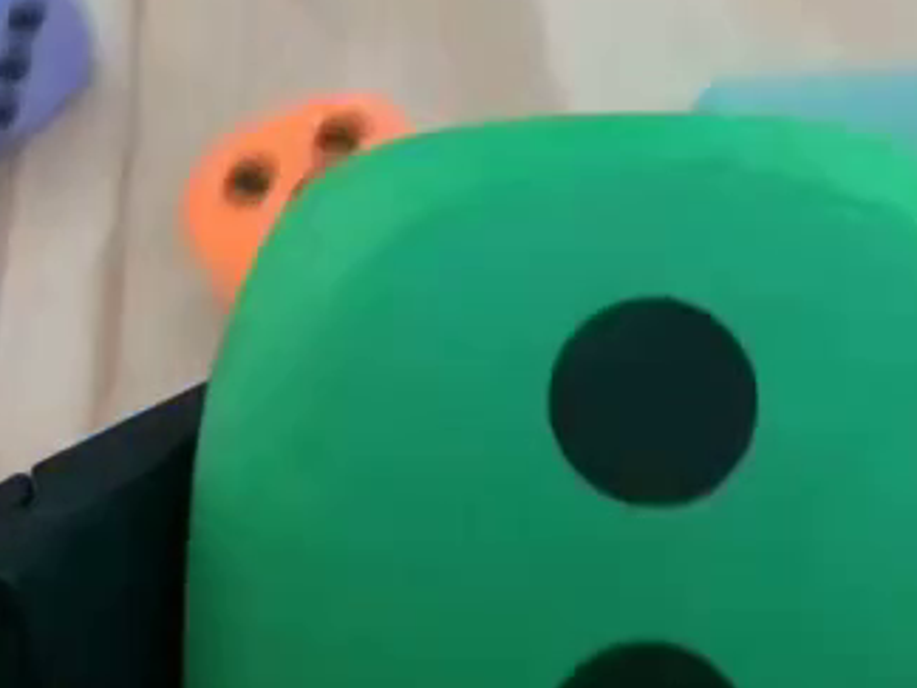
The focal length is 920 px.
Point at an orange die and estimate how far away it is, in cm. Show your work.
Pixel: (256, 168)
Endpoints: (196, 248), (358, 94)
Span in the image = √((358 − 196)² + (248 − 94)²) = 224 px
Real span ≈ 7.5 cm
Distance = focal length × real span / span in the image = 920 × 7.5 / 224 = 30.8 cm
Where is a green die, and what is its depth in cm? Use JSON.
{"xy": [658, 471], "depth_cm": 6.6}
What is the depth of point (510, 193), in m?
0.070
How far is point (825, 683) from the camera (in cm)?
6.5
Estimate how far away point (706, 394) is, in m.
0.067
